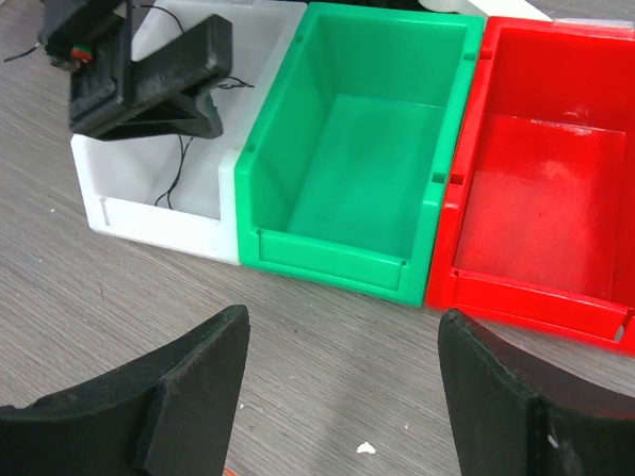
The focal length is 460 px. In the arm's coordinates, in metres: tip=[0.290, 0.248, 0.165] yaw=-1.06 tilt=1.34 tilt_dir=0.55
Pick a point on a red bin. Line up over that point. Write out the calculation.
Red bin: at (566, 252)
Spot straight below the gripper: (380, 397)
Gap right in the image ~ 0.125 m
Gap up in the image ~ 0.087 m
Image right, in the arm's axes = (cos(yaw), sin(yaw)) = (cos(-1.06), sin(-1.06)) = (0.489, -0.872)
Image up, in the arm's axes = (-sin(yaw), cos(yaw)) = (0.872, 0.489)
Move = gap right * image right + gap up * image up = 0.125 * (0.489, -0.872) + 0.087 * (0.872, 0.489) = (0.137, -0.066) m
Target = tip + move = (0.290, 0.248) + (0.137, -0.066) = (0.427, 0.182) m
Length of the move = sqrt(0.137**2 + (-0.066)**2) = 0.152 m
Lined up before moving (within 0.02 m)? 0.152 >= 0.02, so no
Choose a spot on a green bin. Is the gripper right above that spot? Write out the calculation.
Green bin: at (343, 164)
Spot straight below the gripper: (380, 397)
Gap right in the image ~ -0.022 m
Gap up in the image ~ 0.172 m
Image right, in the arm's axes = (cos(yaw), sin(yaw)) = (cos(-1.06), sin(-1.06)) = (0.489, -0.872)
Image up, in the arm's axes = (-sin(yaw), cos(yaw)) = (0.872, 0.489)
Move = gap right * image right + gap up * image up = -0.022 * (0.489, -0.872) + 0.172 * (0.872, 0.489) = (0.139, 0.103) m
Target = tip + move = (0.290, 0.248) + (0.139, 0.103) = (0.429, 0.351) m
Length of the move = sqrt(0.139**2 + 0.103**2) = 0.173 m
Lined up (within 0.02 m)? 0.173 >= 0.02, so no
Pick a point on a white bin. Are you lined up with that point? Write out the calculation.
White bin: at (127, 167)
Spot straight below the gripper: (380, 397)
Gap right in the image ~ -0.177 m
Gap up in the image ~ 0.161 m
Image right, in the arm's axes = (cos(yaw), sin(yaw)) = (cos(-1.06), sin(-1.06)) = (0.489, -0.872)
Image up, in the arm's axes = (-sin(yaw), cos(yaw)) = (0.872, 0.489)
Move = gap right * image right + gap up * image up = -0.177 * (0.489, -0.872) + 0.161 * (0.872, 0.489) = (0.054, 0.233) m
Target = tip + move = (0.290, 0.248) + (0.054, 0.233) = (0.344, 0.481) m
Length of the move = sqrt(0.054**2 + 0.233**2) = 0.239 m
Lined up (within 0.02 m)? 0.239 >= 0.02, so no
